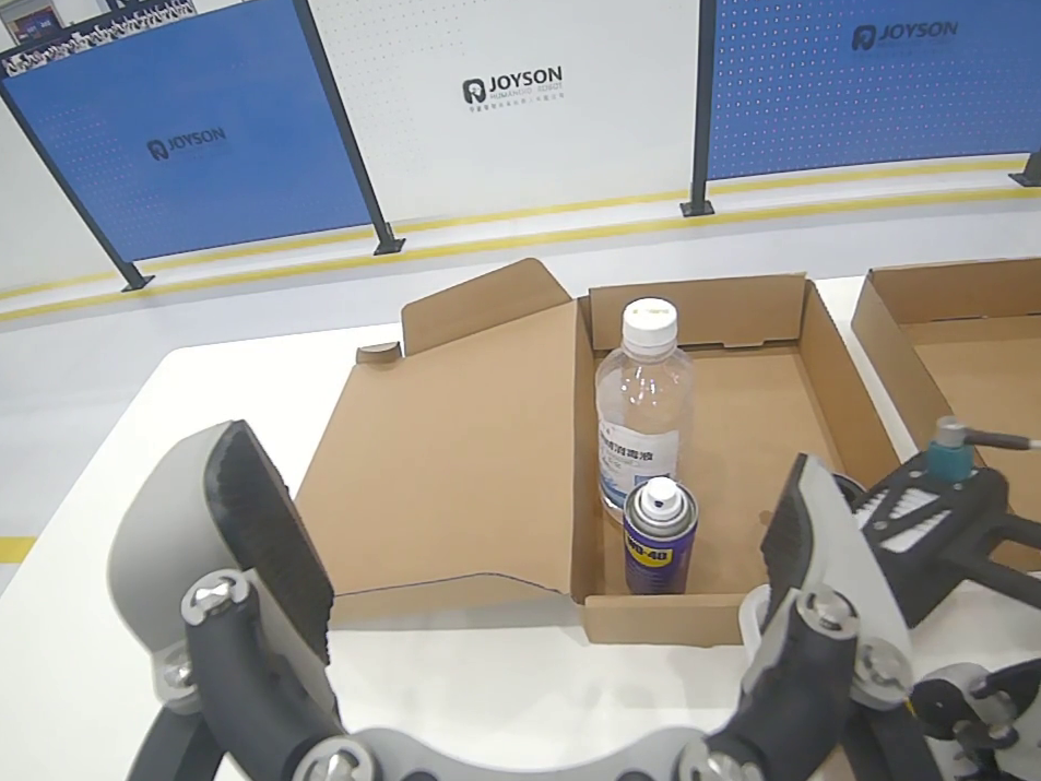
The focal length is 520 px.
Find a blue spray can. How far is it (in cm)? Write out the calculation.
Position in the image: (661, 541)
Endpoints: (624, 536), (695, 536)
Apparent size = 695 - 624 = 71 px
Real size: about 4.1 cm
Distance = focal length * real size / apparent size = 520 * 4.1 / 71 = 30.0 cm
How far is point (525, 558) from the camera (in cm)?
34.1
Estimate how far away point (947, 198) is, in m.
2.09
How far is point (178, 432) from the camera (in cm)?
57.6
